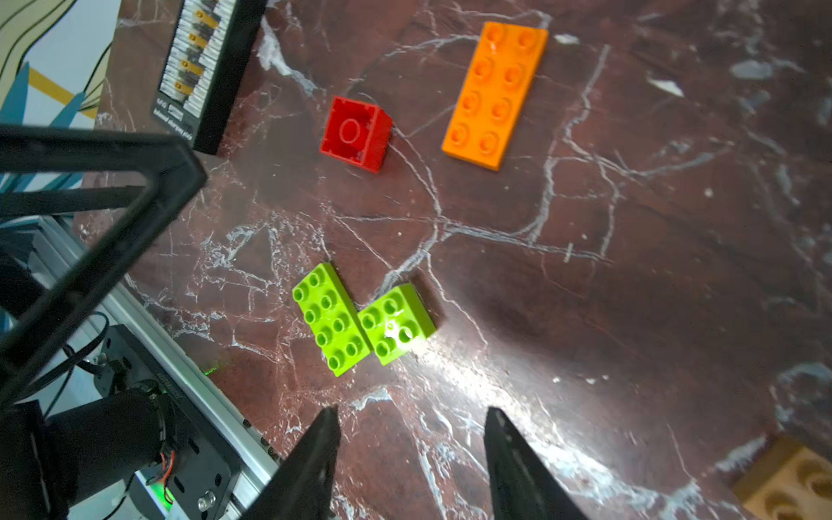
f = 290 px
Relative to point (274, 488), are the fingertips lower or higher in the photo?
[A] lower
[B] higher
[B] higher
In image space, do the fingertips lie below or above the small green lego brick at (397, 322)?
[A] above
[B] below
[B] below
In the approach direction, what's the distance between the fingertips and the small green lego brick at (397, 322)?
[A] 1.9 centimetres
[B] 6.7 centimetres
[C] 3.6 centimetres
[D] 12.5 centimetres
[B] 6.7 centimetres
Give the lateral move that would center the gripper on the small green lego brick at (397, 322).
Left by 0.8 centimetres.
